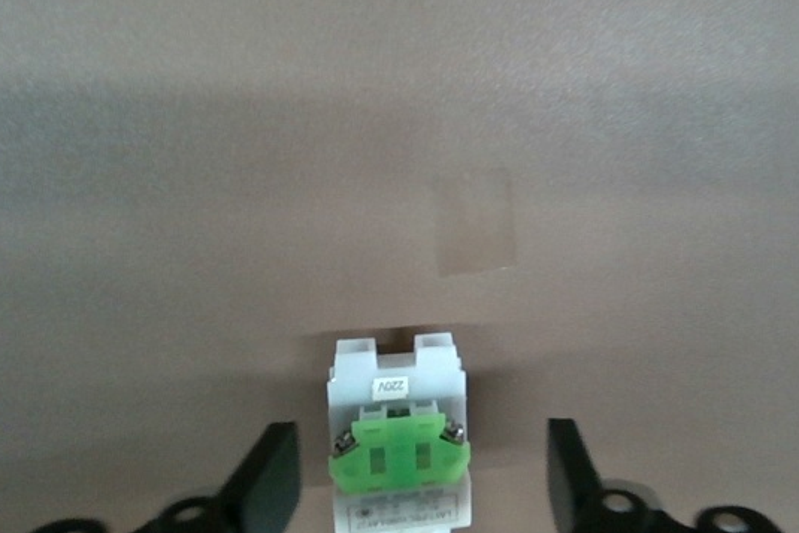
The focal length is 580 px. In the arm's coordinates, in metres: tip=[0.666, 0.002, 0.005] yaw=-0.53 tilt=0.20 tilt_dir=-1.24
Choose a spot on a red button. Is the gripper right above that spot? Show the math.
Red button: pixel (399, 453)
Spot straight below the gripper: (425, 446)
Gap right in the picture: about -0.008 m
Gap up in the picture: about 0.004 m
Picture right, in the arm's axes = (cos(yaw), sin(yaw)) = (cos(-0.53), sin(-0.53)) = (0.863, -0.506)
Picture up, in the arm's axes = (-sin(yaw), cos(yaw)) = (0.506, 0.863)
Move = gap right * picture right + gap up * picture up = -0.008 * (0.863, -0.506) + 0.004 * (0.506, 0.863) = (-0.005, 0.008) m
Target = tip + move = (0.666, 0.002) + (-0.005, 0.008) = (0.661, 0.010) m
Distance to move = sqrt((-0.005)^2 + 0.008^2) = 0.009 m
Lined up (within 0.02 m)? 0.009 < 0.02, so yes
